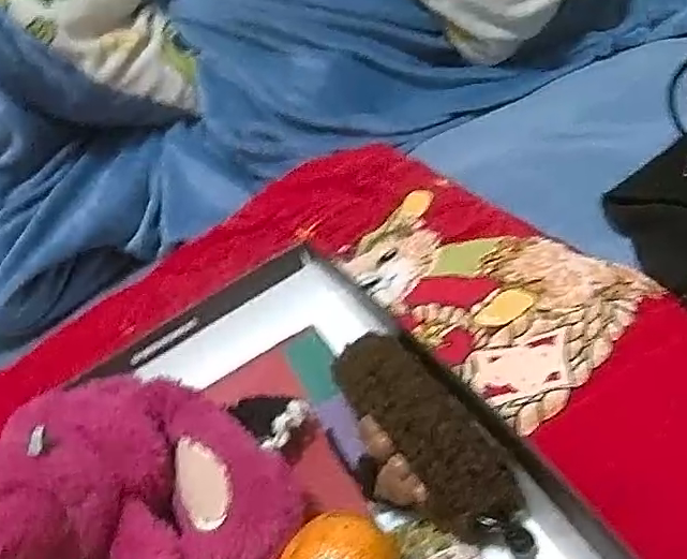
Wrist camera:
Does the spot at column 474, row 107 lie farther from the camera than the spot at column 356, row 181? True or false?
true
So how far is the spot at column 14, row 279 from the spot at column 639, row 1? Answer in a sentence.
A straight line from the spot at column 14, row 279 to the spot at column 639, row 1 would be 79.9 centimetres long.
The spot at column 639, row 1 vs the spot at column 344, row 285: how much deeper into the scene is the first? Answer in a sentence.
The distance from the camera to the spot at column 639, row 1 exceeds that to the spot at column 344, row 285 by 33.6 centimetres.
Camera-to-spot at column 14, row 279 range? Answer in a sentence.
The depth at the spot at column 14, row 279 is 68.6 centimetres.
